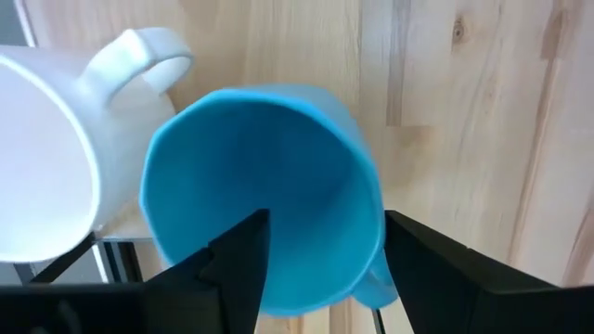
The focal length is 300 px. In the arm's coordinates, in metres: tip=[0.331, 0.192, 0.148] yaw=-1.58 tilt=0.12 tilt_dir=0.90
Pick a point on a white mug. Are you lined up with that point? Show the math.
White mug: at (45, 176)
Spot straight below the gripper: (329, 146)
Gap right in the image ≈ -0.108 m
Gap up in the image ≈ 0.015 m (measured parallel to the ground, though from here the point appears below the landing spot)
Image right, in the arm's axes = (cos(yaw), sin(yaw)) = (cos(-1.58), sin(-1.58)) = (-0.009, -1.000)
Image up, in the arm's axes = (-sin(yaw), cos(yaw)) = (1.000, -0.009)
Move = gap right × image right + gap up × image up = -0.108 × (-0.009, -1.000) + 0.015 × (1.000, -0.009) = (0.016, 0.108) m
Target = tip + move = (0.331, 0.192) + (0.016, 0.108) = (0.347, 0.300) m
Length of the move = √(0.016² + 0.108²) = 0.109 m
Lined up (within 0.02 m)? 0.109 ≥ 0.02, so no
